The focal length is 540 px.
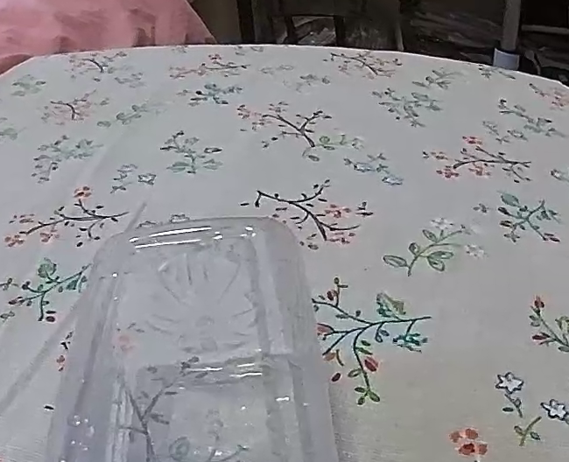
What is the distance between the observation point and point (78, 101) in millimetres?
373

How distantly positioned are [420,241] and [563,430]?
101 mm

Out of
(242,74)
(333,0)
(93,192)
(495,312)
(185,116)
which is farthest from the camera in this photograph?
(333,0)

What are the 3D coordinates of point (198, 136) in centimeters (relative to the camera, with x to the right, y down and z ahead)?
(-4.9, -5.6, 31.2)

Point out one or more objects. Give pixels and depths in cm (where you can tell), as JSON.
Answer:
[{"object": "table", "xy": [388, 179], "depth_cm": 26.8}, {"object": "clear plastic bottle", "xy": [191, 452]}]

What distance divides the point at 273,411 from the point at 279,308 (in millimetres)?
45

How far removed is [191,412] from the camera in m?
0.147

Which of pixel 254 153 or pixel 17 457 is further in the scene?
pixel 254 153

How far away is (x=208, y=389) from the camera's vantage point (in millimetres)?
155

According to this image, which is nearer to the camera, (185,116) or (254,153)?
(254,153)

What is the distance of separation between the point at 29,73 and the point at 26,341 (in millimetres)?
347

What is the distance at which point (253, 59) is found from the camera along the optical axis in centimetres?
41.6

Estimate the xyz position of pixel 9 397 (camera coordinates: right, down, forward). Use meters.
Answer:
(-0.094, 0.054, 0.161)

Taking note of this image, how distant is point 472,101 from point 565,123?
0.066 metres

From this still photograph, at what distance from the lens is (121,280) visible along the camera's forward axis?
20.2 centimetres

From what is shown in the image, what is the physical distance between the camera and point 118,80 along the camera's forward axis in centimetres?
40.0

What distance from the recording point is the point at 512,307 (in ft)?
0.632

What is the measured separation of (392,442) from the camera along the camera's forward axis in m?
0.147
